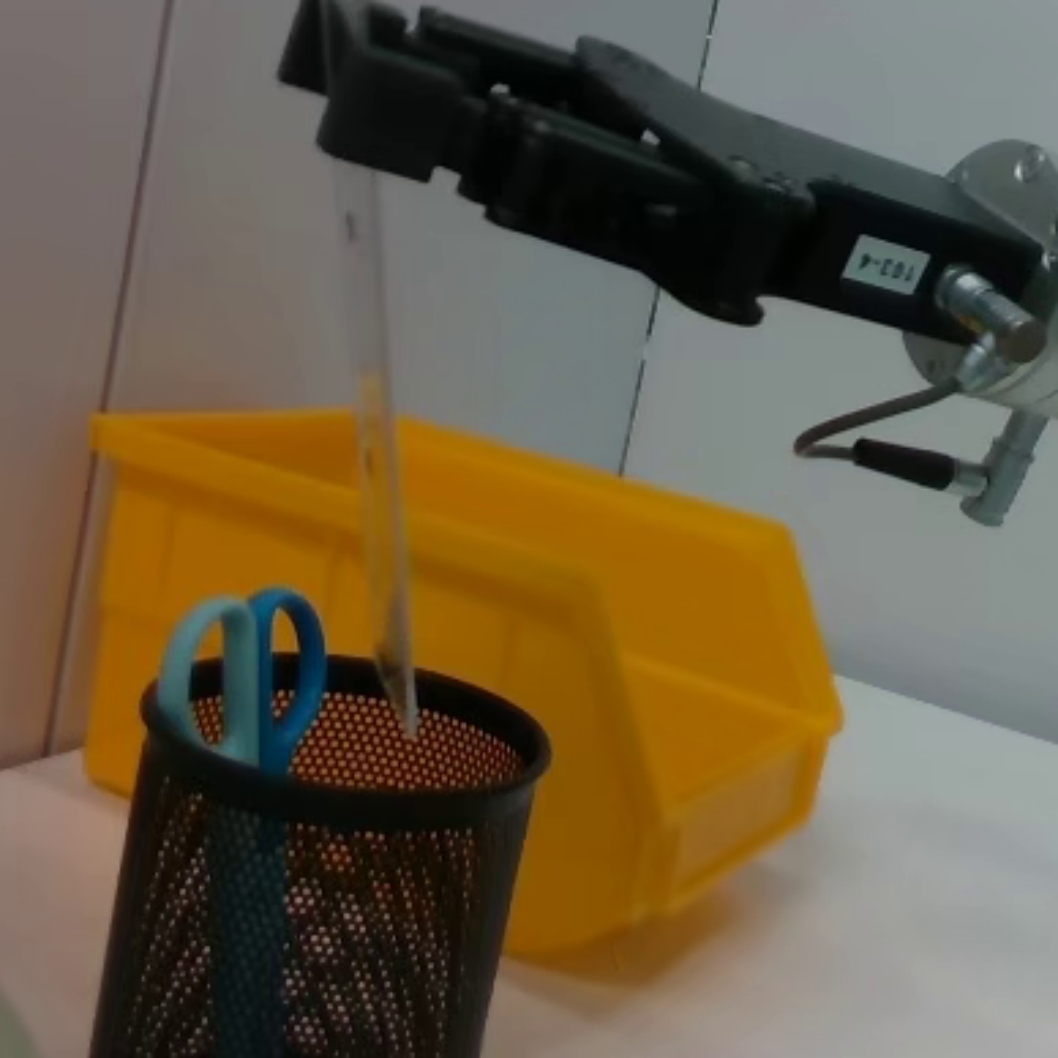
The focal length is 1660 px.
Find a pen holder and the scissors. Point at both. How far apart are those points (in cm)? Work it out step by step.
Pen holder: pixel (314, 909), depth ≈ 31.4 cm
Scissors: pixel (260, 737), depth ≈ 34.7 cm
Difference in the image plane ≈ 3.3 cm
Depth difference = 34.7 − 31.4 = 3.3 cm
Total distance = √(difference in the image plane² + depth difference²) = √(3.3² + 3.3²) = 4.7 cm
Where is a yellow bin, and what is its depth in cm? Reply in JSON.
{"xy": [636, 614], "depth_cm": 59.3}
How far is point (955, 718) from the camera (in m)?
0.832
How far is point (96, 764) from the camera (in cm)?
54.1
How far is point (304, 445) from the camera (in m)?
0.603
